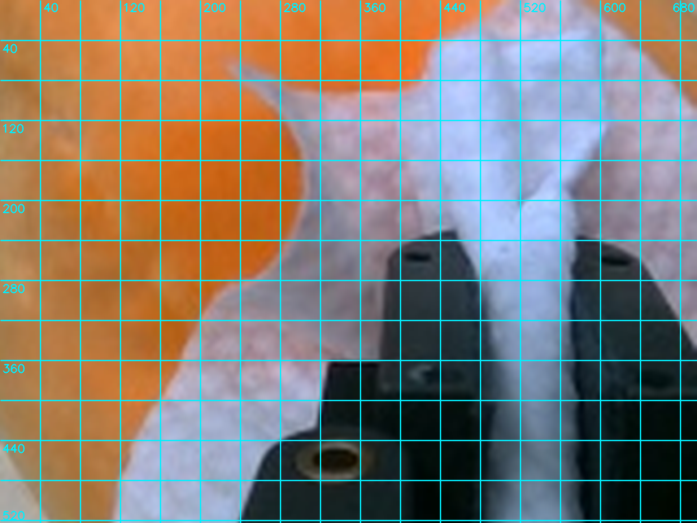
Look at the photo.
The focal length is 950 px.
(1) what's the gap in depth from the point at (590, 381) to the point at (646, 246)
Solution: 41 millimeters
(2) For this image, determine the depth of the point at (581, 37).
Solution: 128 millimeters
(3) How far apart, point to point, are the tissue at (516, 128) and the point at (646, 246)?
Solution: 24 millimeters
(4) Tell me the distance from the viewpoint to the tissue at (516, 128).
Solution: 121 millimeters
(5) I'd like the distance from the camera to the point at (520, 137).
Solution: 121 millimeters
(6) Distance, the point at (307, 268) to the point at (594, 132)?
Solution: 43 millimeters
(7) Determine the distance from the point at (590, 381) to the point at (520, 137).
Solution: 47 millimeters
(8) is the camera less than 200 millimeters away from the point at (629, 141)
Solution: Yes
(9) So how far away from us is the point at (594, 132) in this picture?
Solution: 122 millimeters
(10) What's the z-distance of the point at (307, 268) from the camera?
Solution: 110 millimeters
